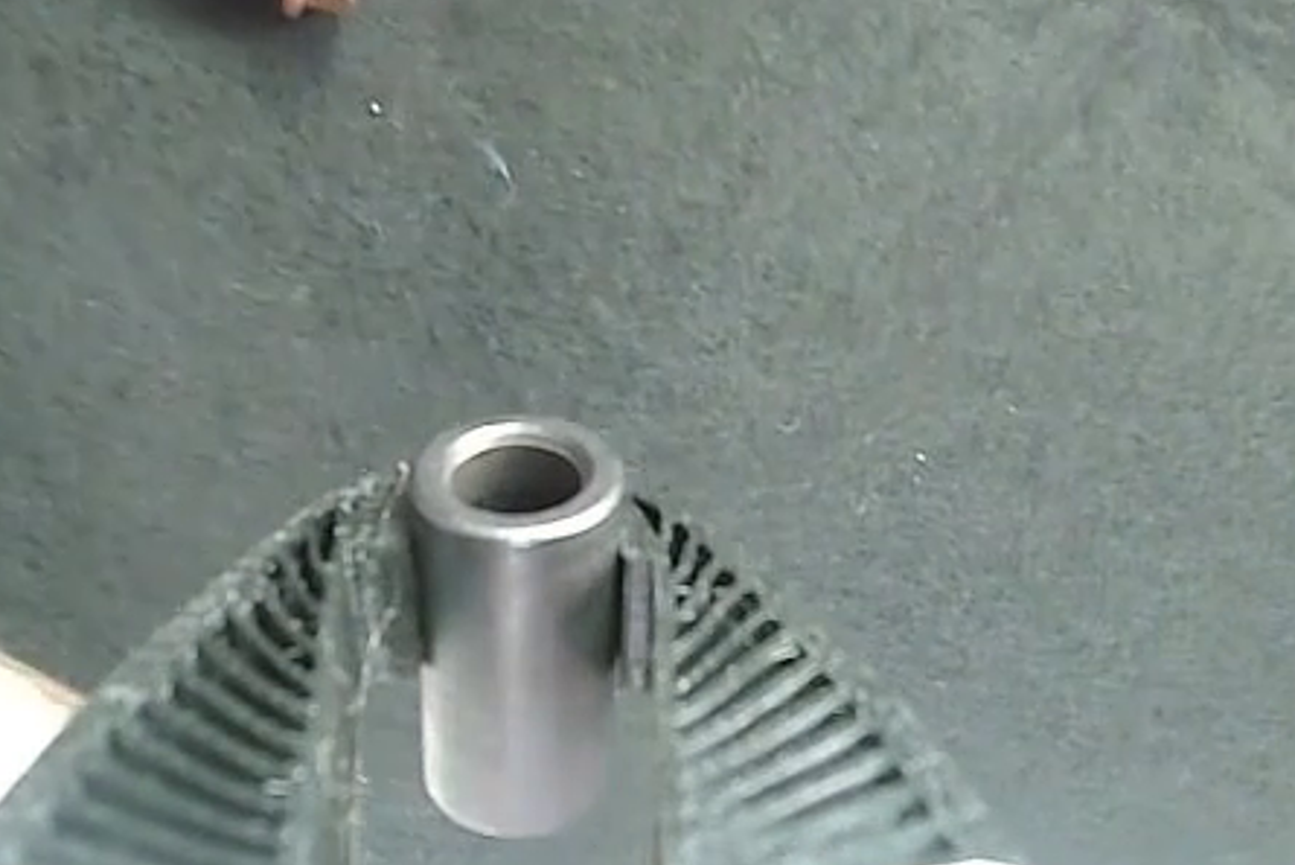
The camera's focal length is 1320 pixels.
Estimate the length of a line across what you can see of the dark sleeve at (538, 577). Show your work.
Real span ≈ 4.2 cm
Edges: (530, 422), (552, 835)
Apparent span = √((552 − 530)² + (835 − 422)²) = 414 px
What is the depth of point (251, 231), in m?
0.20
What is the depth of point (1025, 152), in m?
0.24
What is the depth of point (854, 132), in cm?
22.9
